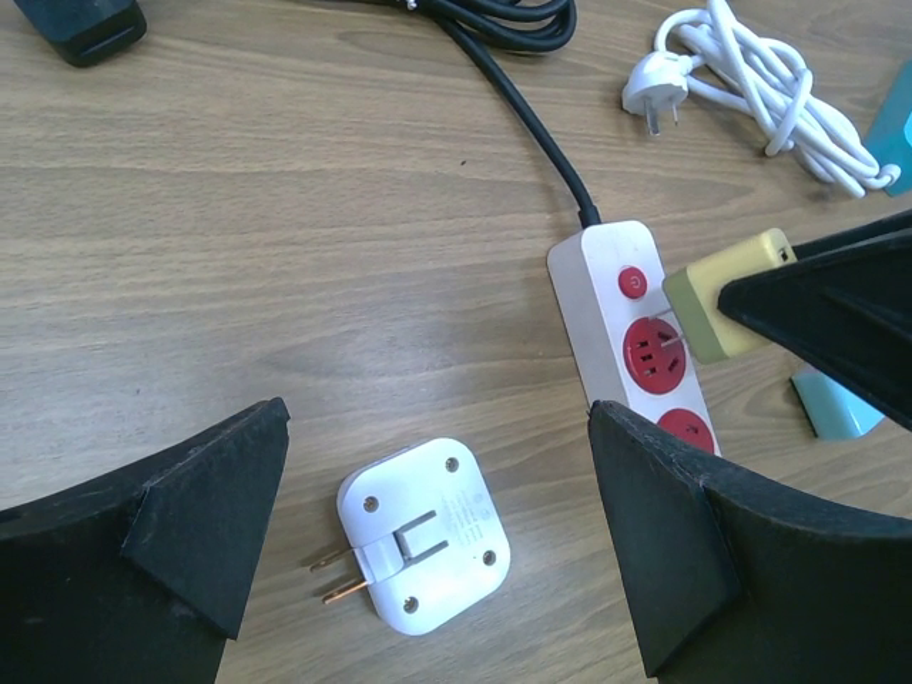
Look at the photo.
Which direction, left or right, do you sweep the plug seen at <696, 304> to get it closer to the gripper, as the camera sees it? Left
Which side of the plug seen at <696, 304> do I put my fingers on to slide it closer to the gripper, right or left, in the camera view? Right
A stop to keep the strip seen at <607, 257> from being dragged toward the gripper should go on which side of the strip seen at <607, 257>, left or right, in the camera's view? Left
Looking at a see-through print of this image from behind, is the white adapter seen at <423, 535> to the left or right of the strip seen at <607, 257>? Right
